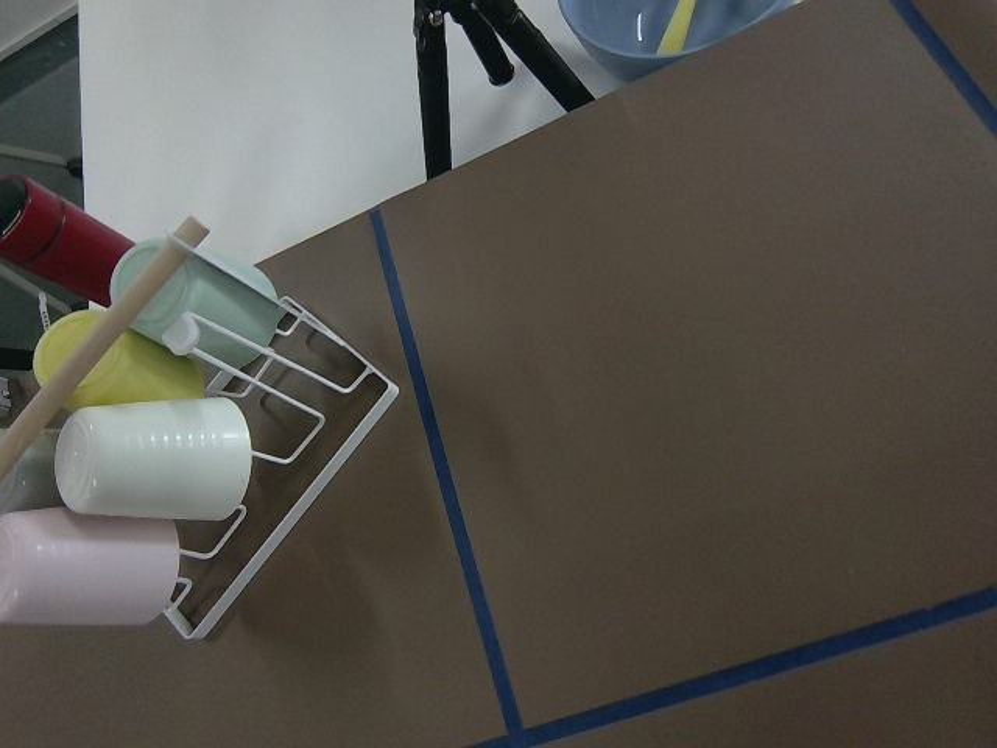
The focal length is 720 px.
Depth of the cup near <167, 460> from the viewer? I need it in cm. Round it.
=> 40 cm
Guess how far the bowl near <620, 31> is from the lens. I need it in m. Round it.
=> 0.62 m
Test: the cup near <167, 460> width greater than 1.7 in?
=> Yes
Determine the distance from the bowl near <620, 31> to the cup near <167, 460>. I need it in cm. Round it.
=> 49 cm
